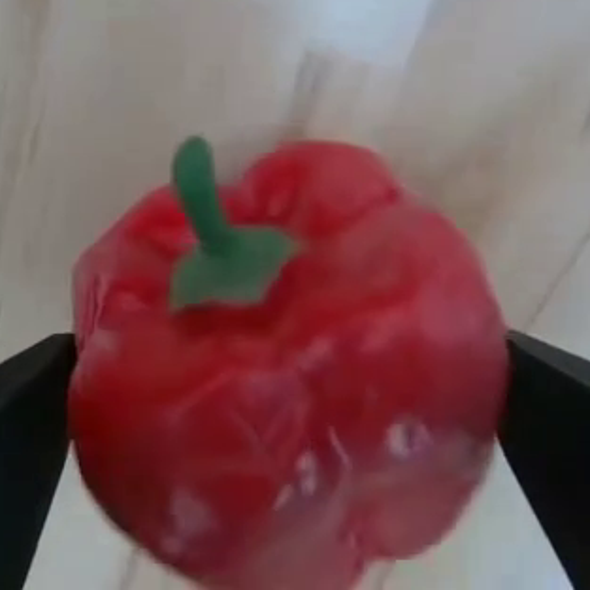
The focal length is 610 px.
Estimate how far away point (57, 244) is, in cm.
12.7
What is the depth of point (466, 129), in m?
0.130
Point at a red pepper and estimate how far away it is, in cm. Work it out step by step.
Location: (293, 345)
Opposite edges: (77, 357), (505, 375)
Apparent size = √((505 − 77)² + (375 − 357)²) = 428 px
Physical size ≈ 6.2 cm
Distance from the camera = focal length × physical size / apparent size = 610 × 6.2 / 428 = 8.8 cm
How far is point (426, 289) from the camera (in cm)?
8.6
